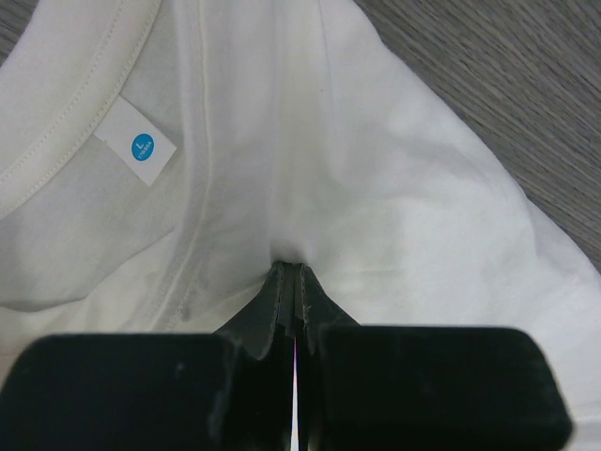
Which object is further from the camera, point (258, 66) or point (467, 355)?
point (258, 66)

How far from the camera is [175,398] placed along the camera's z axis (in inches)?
1.19

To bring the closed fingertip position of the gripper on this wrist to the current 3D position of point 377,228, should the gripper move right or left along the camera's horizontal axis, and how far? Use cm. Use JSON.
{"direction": "right", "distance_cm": 3.4}

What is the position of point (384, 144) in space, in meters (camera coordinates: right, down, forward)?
(0.031, -0.031, 0.138)

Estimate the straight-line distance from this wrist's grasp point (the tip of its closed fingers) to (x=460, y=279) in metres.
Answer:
0.075

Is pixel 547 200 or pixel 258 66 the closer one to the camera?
pixel 258 66

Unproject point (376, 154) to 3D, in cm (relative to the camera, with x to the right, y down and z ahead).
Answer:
(2.8, -2.7, 13.8)

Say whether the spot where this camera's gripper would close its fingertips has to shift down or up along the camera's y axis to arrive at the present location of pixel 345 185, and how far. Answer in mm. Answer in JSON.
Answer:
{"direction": "up", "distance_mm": 34}

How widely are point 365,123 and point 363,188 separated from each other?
0.079ft

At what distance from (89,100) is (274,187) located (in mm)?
67

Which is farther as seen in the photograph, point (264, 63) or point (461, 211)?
point (461, 211)

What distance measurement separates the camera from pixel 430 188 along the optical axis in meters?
0.144

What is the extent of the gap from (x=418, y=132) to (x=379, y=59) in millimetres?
30

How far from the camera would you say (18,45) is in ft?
0.353

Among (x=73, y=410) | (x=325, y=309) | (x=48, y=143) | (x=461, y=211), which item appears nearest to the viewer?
(x=73, y=410)

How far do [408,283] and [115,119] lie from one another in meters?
0.128

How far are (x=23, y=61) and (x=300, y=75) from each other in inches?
3.34

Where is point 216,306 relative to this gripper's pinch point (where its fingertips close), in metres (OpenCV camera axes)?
(-0.031, 0.014, 0.002)

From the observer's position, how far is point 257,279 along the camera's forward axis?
150 millimetres

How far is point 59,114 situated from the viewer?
0.117 metres

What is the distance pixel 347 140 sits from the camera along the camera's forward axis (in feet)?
0.445

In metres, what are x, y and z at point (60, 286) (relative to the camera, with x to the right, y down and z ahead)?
(-0.091, 0.022, 0.137)

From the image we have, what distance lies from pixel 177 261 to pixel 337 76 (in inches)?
3.52

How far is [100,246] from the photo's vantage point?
0.441 ft

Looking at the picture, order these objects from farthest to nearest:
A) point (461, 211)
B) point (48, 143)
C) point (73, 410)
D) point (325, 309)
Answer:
point (461, 211)
point (48, 143)
point (325, 309)
point (73, 410)

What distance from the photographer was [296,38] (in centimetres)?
12.1

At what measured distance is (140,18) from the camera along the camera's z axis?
0.111 meters
